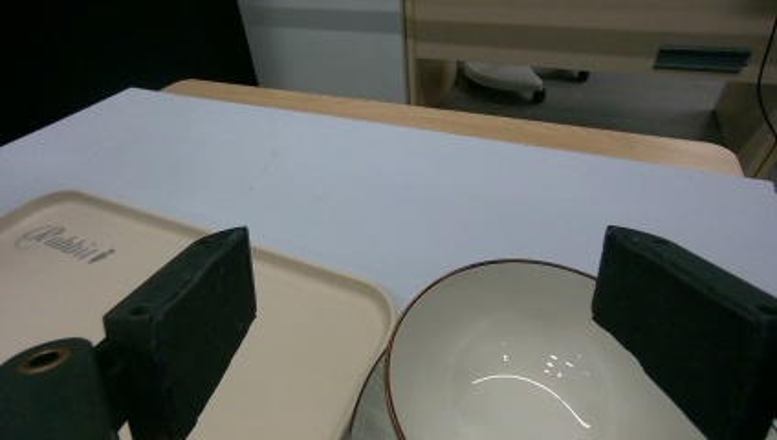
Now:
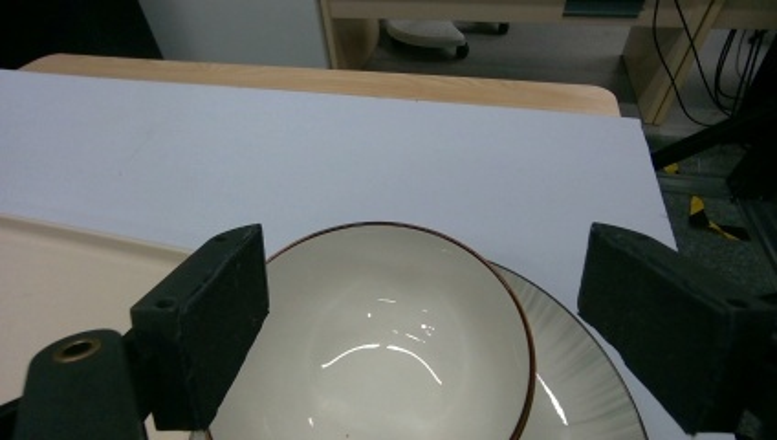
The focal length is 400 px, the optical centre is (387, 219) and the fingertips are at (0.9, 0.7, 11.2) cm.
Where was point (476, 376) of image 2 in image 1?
[629, 421]
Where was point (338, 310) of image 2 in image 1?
[475, 344]
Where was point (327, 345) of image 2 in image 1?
[464, 374]
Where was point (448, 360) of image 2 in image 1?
[590, 401]
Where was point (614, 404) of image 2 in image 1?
out of view
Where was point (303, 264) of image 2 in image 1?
[449, 298]
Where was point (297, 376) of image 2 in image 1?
[439, 401]
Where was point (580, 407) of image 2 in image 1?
out of view
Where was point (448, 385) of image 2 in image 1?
[594, 429]
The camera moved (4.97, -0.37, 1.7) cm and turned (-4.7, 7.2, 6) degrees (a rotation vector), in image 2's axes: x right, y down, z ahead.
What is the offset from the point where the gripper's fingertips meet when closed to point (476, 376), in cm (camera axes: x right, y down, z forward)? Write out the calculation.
In image 1: (629, 421)
Lens distortion: small
Corrected for the turn = (629, 421) rotated by (4.7, -7.2, -6) degrees = (574, 349)
Shift in x = 574 - 476 = 98 px
Pixels from centre = 574 - 387 = 187 px
Depth = (focal length * move right - pixels from centre * move ahead) / shift = (400 * 4.97 - 187 * 1.7) / 98 = (1988 - 317.9) / 98 = 1670.1 / 98 = 17.0 cm
Right of the camera = (x - centre x) * depth / focal length = (476 - 387) * 17.0 / 400 = 3.8 cm
Down from the camera = (y - centre y) * depth / focal length = (376 - 219) * 17.0 / 400 = 6.7 cm
From the fingertips = (right, down, depth) - fingertips = (3.8, 6.7, 17.0) - (0.9, 0.7, 11.2) = (2.9, 6.0, 5.8) cm
Would closing now pinch that exact spot? no
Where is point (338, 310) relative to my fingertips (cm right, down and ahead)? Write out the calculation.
In image 1: (475, 344)
Lens distortion: small
Corrected for the turn = (475, 344) rotated by (4.7, -7.2, -6) degrees = (433, 300)
Shift in x = 433 - 338 = 95 px
Pixels from centre = 433 - 387 = 46 px
Depth = (focal length * move right - pixels from centre * move ahead) / shift = (400 * 4.97 - 46 * 1.7) / 95 = (1988 - 78.2) / 95 = 1909.8 / 95 = 20.1 cm
Right of the camera = (x - centre x) * depth / focal length = (338 - 387) * 20.1 / 400 = -2.5 cm
Down from the camera = (y - centre y) * depth / focal length = (310 - 219) * 20.1 / 400 = 4.6 cm
From the fingertips = (right, down, depth) - fingertips = (-2.5, 4.6, 20.1) - (0.9, 0.7, 11.2) = (-3.4, 3.9, 8.9) cm
Would closing now pinch that exact spot? no
